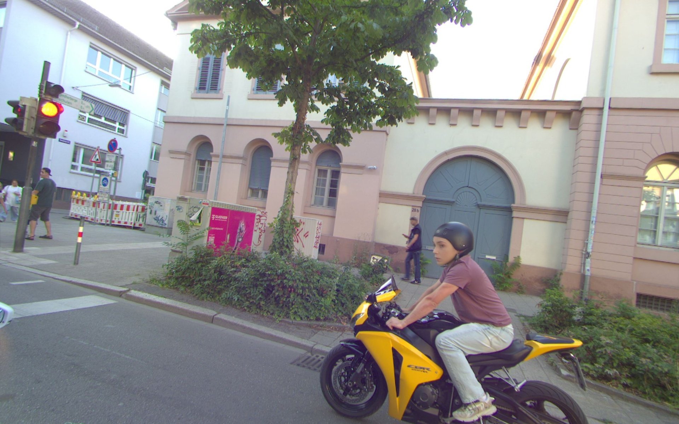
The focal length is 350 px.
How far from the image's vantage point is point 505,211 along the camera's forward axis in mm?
10720

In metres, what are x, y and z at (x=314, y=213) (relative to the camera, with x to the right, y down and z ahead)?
(-0.93, -0.27, 12.24)

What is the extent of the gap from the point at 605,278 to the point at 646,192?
2.64m

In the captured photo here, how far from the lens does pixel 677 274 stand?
354 inches

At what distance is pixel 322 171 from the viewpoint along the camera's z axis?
12.8 m

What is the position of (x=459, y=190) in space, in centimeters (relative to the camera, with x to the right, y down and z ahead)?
(380, -97, 1117)

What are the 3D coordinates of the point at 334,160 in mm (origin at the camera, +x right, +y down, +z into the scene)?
(-254, -2083, 12363)

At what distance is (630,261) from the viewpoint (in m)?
9.15

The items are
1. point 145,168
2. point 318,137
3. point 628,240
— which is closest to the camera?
point 318,137

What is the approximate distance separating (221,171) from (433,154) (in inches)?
306

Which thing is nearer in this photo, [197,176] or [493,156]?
[493,156]

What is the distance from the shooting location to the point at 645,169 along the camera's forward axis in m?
9.16

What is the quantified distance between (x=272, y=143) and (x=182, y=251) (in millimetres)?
6903

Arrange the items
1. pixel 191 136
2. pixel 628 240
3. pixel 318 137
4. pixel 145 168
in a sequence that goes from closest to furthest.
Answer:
pixel 318 137
pixel 628 240
pixel 191 136
pixel 145 168

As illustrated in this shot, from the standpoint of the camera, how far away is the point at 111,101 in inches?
916

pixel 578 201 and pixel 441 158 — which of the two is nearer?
pixel 578 201

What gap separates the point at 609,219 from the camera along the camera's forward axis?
367 inches

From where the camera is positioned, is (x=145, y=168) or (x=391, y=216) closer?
(x=391, y=216)

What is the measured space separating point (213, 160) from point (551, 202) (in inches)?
458

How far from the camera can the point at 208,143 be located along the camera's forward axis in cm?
1407

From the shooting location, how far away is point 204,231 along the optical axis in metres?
5.89

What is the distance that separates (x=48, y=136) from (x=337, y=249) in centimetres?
782

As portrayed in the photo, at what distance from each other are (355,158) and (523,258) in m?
5.94
